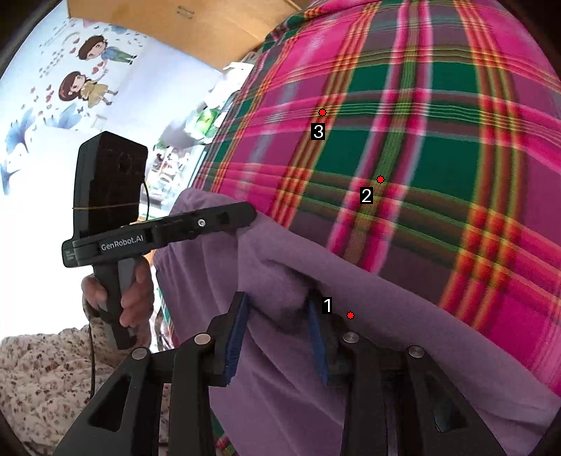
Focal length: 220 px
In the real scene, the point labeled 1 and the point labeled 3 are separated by 151 mm, point to point.
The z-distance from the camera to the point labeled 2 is 106 mm.
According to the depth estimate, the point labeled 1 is 95 mm from the camera.
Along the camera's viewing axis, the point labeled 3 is 151 mm out.
